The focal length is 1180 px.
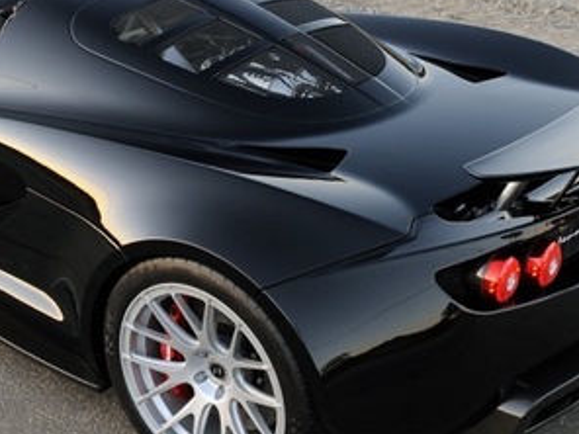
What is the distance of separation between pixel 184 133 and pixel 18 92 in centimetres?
59

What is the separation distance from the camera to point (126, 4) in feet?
12.0

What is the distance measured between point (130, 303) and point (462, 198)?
36.8 inches

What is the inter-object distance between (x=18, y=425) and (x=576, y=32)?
471cm

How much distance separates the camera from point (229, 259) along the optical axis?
2.95 metres

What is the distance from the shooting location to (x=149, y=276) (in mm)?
3130

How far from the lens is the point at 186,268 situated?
9.95ft

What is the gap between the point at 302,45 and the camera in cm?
366

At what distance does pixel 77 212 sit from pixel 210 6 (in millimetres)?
827

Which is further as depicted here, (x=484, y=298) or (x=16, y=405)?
(x=16, y=405)

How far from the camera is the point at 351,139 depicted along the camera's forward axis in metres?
3.32

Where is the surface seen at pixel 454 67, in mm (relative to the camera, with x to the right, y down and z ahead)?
(565, -515, 4094)

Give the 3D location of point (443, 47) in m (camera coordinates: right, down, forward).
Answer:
(0.55, -0.61, 4.26)

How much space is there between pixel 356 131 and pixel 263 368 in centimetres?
76

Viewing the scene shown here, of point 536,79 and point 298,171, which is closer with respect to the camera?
point 298,171

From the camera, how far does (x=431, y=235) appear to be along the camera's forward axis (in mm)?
2933

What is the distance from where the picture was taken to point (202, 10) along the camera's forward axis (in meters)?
3.66

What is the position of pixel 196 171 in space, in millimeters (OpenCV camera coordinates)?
(-249, -123, 3158)

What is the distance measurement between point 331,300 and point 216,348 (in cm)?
43

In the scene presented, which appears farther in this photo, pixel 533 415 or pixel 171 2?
pixel 171 2

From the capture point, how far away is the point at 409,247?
291 centimetres
